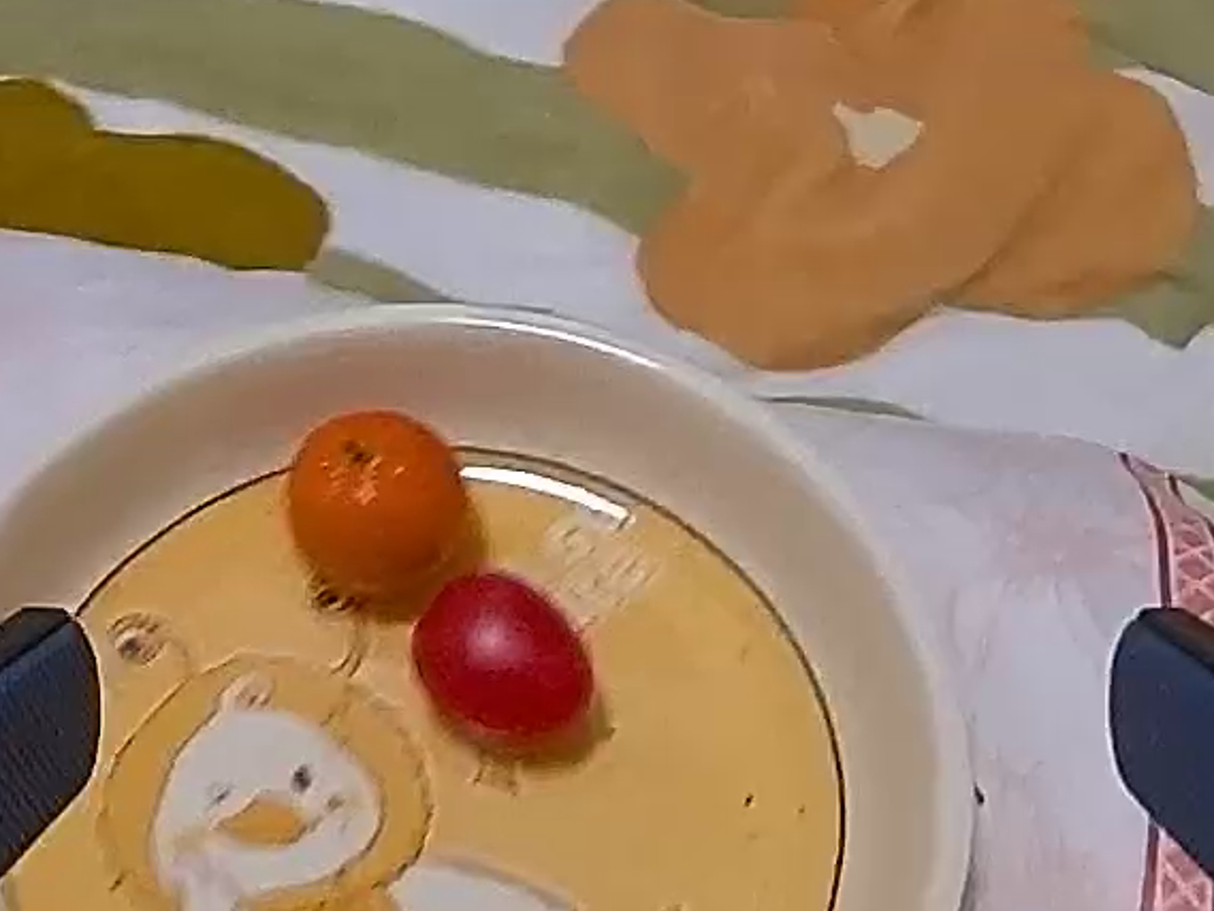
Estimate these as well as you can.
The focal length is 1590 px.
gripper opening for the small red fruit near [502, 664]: 0.036 m.
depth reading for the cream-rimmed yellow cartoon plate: 0.286 m.
